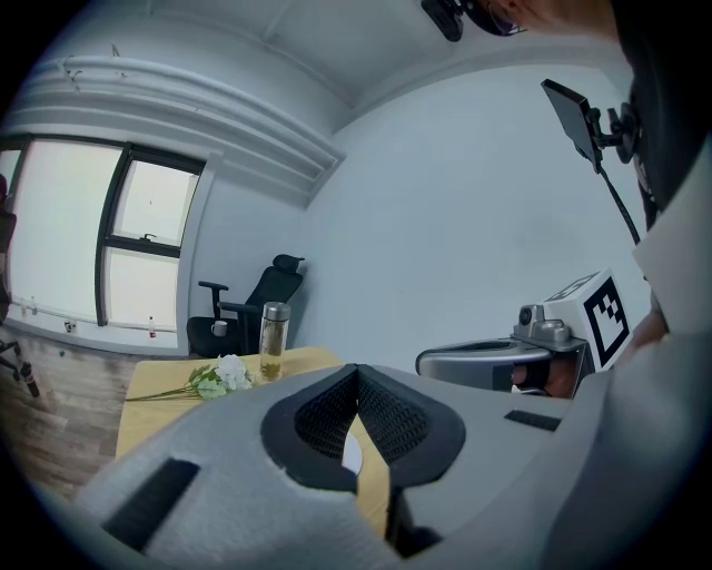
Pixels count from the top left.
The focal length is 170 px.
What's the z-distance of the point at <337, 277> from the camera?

1169 mm

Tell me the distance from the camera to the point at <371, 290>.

951 mm

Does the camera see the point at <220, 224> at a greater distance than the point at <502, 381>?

yes

